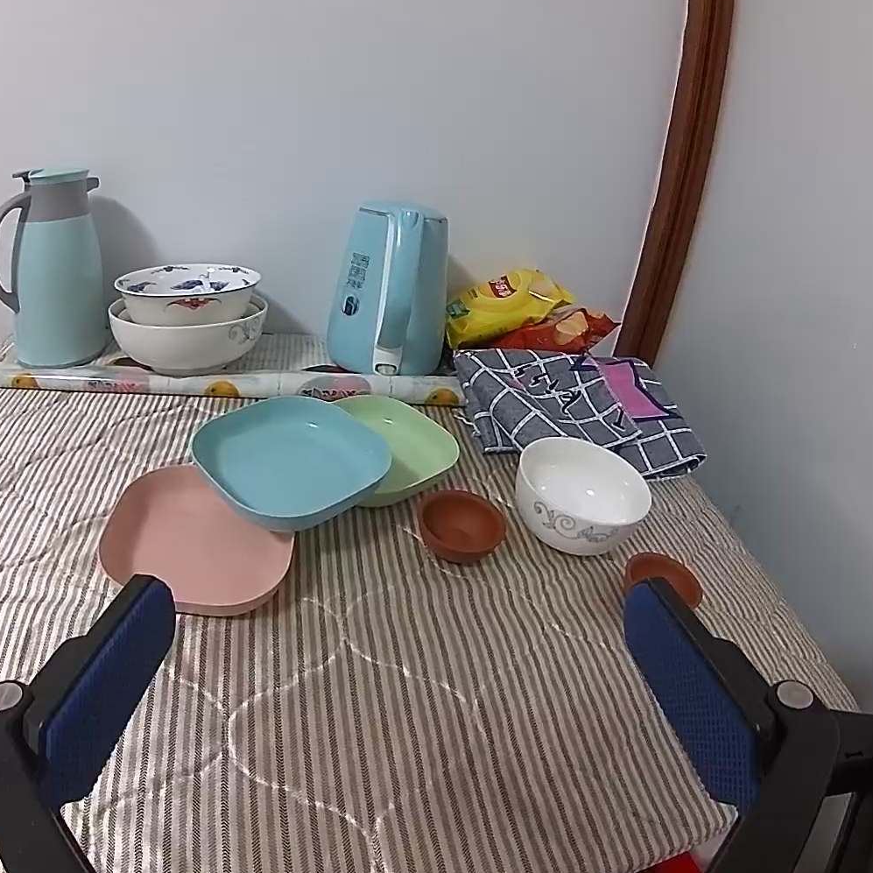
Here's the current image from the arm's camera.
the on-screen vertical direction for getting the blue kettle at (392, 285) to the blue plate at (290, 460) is down
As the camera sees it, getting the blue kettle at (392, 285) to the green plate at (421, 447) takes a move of 2.8 centimetres right, 16.2 centimetres down and 0.8 centimetres back.
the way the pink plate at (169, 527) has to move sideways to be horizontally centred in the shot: right.
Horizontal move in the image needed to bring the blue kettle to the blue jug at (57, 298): left.
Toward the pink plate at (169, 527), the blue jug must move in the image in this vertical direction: down.
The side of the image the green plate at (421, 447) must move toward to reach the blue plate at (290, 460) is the left.
